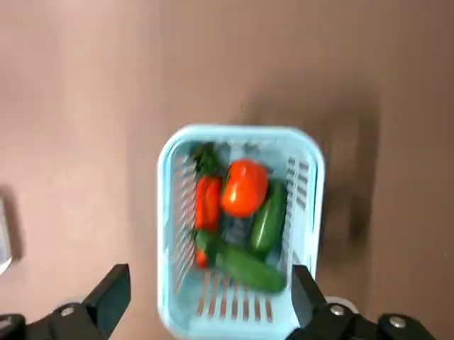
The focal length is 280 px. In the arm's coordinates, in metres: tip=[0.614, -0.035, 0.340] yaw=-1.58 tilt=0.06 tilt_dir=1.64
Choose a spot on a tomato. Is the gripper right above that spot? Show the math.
Tomato: pixel (245, 188)
Where the gripper would land: (233, 187)
Offset right in the picture ≈ 0.018 m
Offset up in the picture ≈ -0.001 m
Picture right, in the arm's axes = (cos(yaw), sin(yaw)) = (cos(-1.58), sin(-1.58)) = (-0.009, -1.000)
Picture up, in the arm's axes = (-sin(yaw), cos(yaw)) = (1.000, -0.009)
Move = offset right × picture right + offset up × picture up = 0.018 × (-0.009, -1.000) + (-0.001) × (1.000, -0.009) = (-0.001, -0.018) m
New position = tip + move = (0.614, -0.035) + (-0.001, -0.018) = (0.613, -0.053) m
Length of the move = √((-0.001)² + (-0.018)²) = 0.018 m
Lined up (within 0.02 m)? 0.018 < 0.02, so yes
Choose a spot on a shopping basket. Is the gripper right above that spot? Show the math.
Shopping basket: pixel (168, 233)
Where the gripper would land: (233, 187)
Offset right in the picture ≈ -0.082 m
Offset up in the picture ≈ -0.048 m
Picture right, in the arm's axes = (cos(yaw), sin(yaw)) = (cos(-1.58), sin(-1.58)) = (-0.009, -1.000)
Picture up, in the arm's axes = (-sin(yaw), cos(yaw)) = (1.000, -0.009)
Move = offset right × picture right + offset up × picture up = -0.082 × (-0.009, -1.000) + (-0.048) × (1.000, -0.009) = (-0.047, 0.082) m
New position = tip + move = (0.614, -0.035) + (-0.047, 0.082) = (0.567, 0.047) m
Length of the move = √((-0.047)² + 0.082²) = 0.095 m
Lined up (within 0.02 m)? 0.095 ≥ 0.02, so no
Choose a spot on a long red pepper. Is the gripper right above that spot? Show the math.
Long red pepper: pixel (206, 202)
Where the gripper would land: (233, 187)
Offset right in the picture ≈ -0.046 m
Offset up in the picture ≈ -0.031 m
Picture right, in the arm's axes = (cos(yaw), sin(yaw)) = (cos(-1.58), sin(-1.58)) = (-0.009, -1.000)
Picture up, in the arm's axes = (-sin(yaw), cos(yaw)) = (1.000, -0.009)
Move = offset right × picture right + offset up × picture up = -0.046 × (-0.009, -1.000) + (-0.031) × (1.000, -0.009) = (-0.031, 0.046) m
New position = tip + move = (0.614, -0.035) + (-0.031, 0.046) = (0.583, 0.011) m
Length of the move = √((-0.031)² + 0.046²) = 0.055 m
Lined up (within 0.02 m)? 0.055 ≥ 0.02, so no
